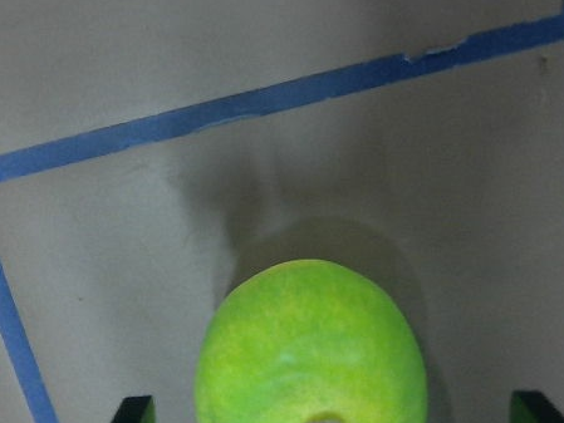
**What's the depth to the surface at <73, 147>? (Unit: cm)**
Approx. 21.7 centimetres.

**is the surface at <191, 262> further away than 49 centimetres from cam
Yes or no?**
No.

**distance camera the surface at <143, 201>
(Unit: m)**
Approx. 0.222 metres.

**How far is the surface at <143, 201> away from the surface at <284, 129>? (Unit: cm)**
Approx. 6.0 centimetres.

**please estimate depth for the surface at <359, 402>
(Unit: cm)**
Approx. 16.8 centimetres.

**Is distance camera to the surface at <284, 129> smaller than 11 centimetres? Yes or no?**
No.

